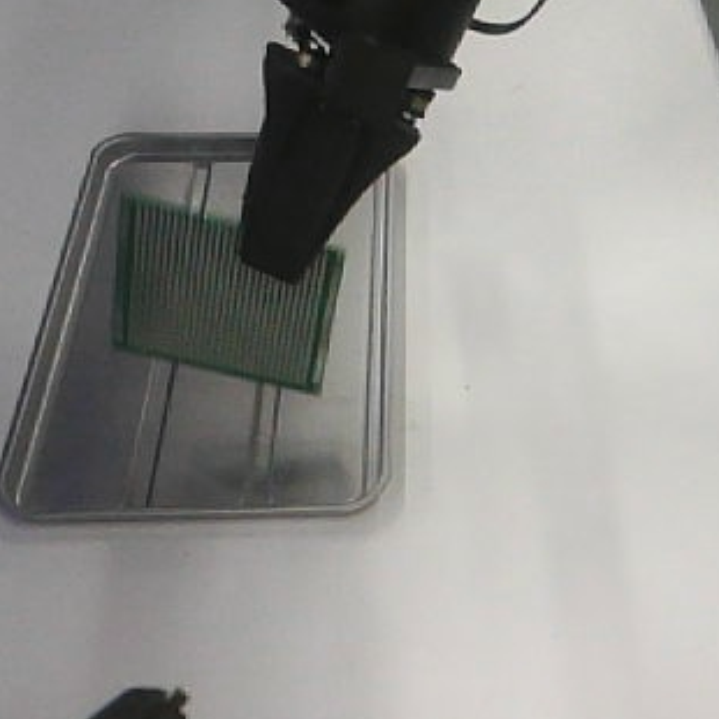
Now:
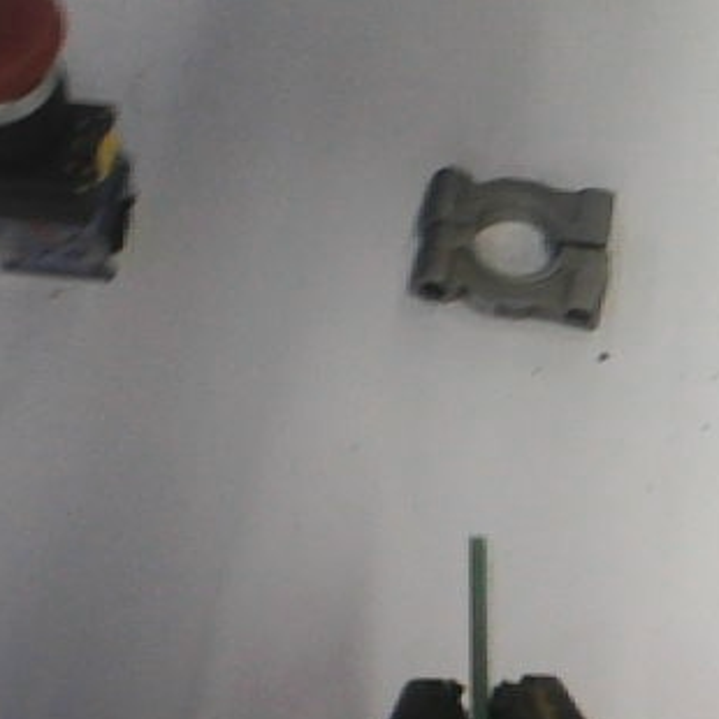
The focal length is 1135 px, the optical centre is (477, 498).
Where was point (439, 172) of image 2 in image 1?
out of view
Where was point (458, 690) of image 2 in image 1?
on the gripper
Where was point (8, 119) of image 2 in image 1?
out of view
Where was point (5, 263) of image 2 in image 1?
out of view
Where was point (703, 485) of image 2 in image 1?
out of view
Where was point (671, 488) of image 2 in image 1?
out of view
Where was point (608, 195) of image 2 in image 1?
out of view
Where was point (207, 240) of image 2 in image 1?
out of view
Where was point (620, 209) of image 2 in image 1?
out of view
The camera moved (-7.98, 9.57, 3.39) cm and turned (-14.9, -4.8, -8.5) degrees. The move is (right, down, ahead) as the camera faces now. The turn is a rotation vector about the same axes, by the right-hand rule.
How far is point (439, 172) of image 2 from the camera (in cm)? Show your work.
In image 1: out of view, so can't triangulate
Depth by eye ~ 32.7 cm
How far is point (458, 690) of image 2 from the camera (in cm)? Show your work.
In image 1: it moves with the camera, so can't triangulate
Depth by eye ~ 12.6 cm
